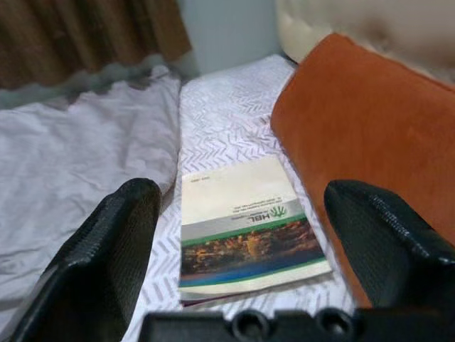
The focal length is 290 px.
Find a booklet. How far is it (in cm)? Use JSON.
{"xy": [242, 228], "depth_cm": 45.8}
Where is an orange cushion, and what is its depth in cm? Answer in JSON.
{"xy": [370, 142], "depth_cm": 32.7}
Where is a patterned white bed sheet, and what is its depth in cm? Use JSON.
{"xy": [227, 121], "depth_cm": 77.0}
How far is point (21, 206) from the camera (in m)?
0.613
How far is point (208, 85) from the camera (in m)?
1.003
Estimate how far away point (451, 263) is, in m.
0.057
